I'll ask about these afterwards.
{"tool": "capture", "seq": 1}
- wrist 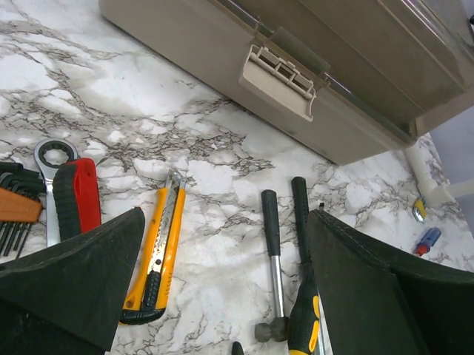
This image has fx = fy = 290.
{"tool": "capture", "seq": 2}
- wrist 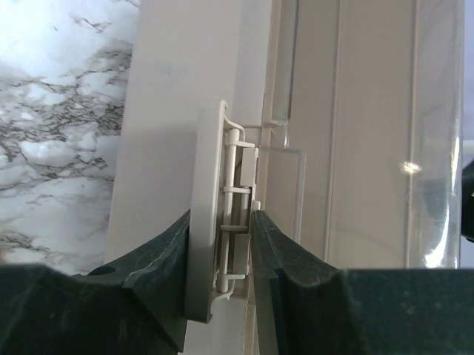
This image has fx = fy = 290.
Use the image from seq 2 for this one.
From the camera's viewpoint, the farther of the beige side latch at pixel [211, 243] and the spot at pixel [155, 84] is the spot at pixel [155, 84].
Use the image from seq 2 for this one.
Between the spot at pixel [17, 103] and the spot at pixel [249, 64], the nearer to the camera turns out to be the spot at pixel [249, 64].
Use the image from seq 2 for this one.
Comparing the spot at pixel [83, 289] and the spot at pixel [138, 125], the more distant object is the spot at pixel [138, 125].
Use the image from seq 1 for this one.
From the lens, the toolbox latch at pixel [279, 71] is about 304 millimeters away.
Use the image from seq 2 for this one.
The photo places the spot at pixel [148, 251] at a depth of 90 millimeters.
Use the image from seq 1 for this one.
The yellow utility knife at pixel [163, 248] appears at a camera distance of 260 millimeters.
